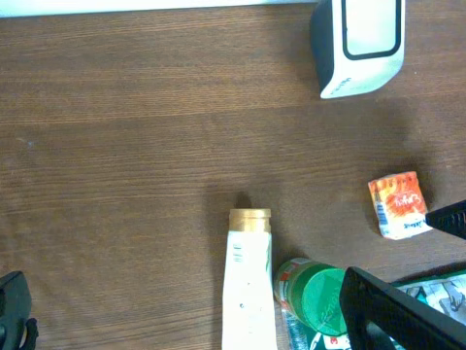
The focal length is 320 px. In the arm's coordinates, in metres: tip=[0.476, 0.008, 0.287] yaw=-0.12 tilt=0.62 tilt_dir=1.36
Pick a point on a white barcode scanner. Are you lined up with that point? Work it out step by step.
White barcode scanner: at (357, 25)
Spot straight below the gripper: (170, 241)
Gap right in the picture ≈ 0.208 m
Gap up in the picture ≈ 0.246 m
Picture right, in the arm's axes = (cos(yaw), sin(yaw)) = (cos(-0.12), sin(-0.12)) = (0.993, -0.120)
Picture up, in the arm's axes = (-sin(yaw), cos(yaw)) = (0.120, 0.993)
Move = gap right · picture right + gap up · picture up = 0.208 · (0.993, -0.120) + 0.246 · (0.120, 0.993) = (0.236, 0.219) m
New position = tip + move = (0.476, 0.008) + (0.236, 0.219) = (0.712, 0.227) m
Distance to move = √(0.236² + 0.219²) = 0.322 m
Lined up (within 0.02 m)? 0.322 ≥ 0.02, so no
